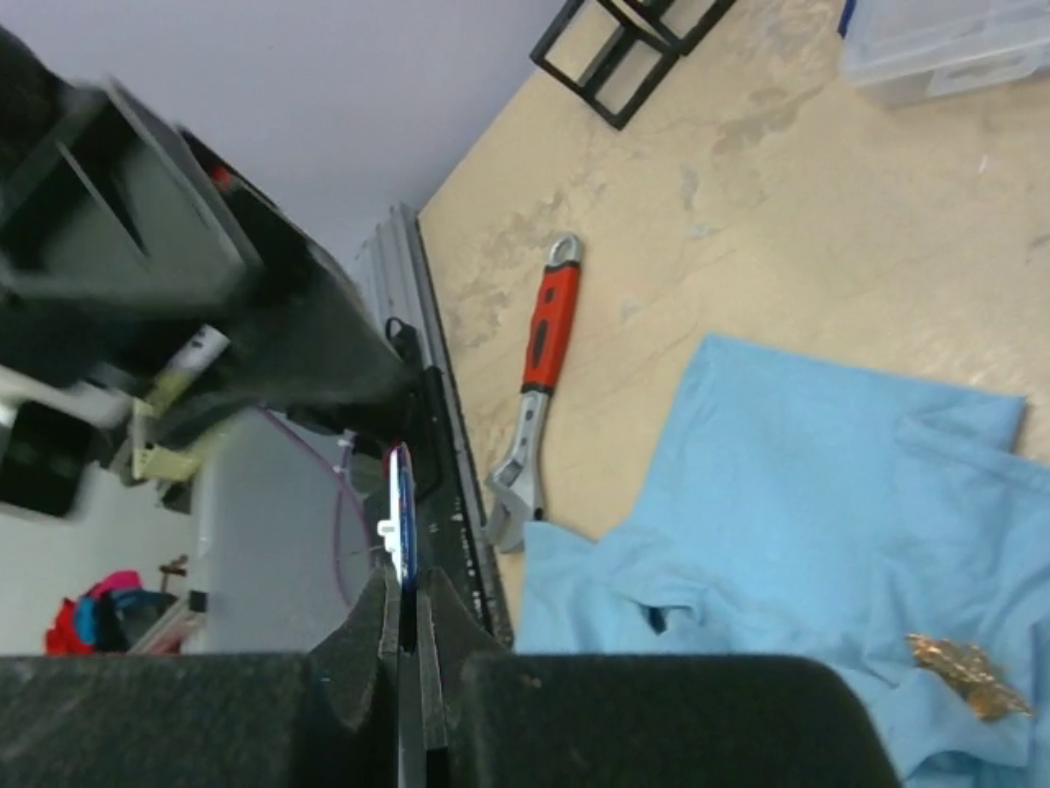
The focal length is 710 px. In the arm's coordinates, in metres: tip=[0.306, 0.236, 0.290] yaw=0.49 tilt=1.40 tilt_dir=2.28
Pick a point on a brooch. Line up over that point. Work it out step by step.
Brooch: at (972, 675)
Where the gripper would land: (939, 702)
Error right in the image: about 0.021 m
Error up in the image: about 0.005 m
Image right, in the arm's axes = (cos(yaw), sin(yaw)) = (cos(0.49), sin(0.49)) = (0.882, 0.471)
Image up, in the arm's axes = (-sin(yaw), cos(yaw)) = (-0.471, 0.882)
Move = error right * image right + error up * image up = 0.021 * (0.882, 0.471) + 0.005 * (-0.471, 0.882) = (0.016, 0.014) m
New position = tip + move = (0.306, 0.236) + (0.016, 0.014) = (0.322, 0.250) m
Distance to move = sqrt(0.016^2 + 0.014^2) = 0.021 m
Lined up before the move (within 0.02 m)? 0.021 >= 0.02, so no
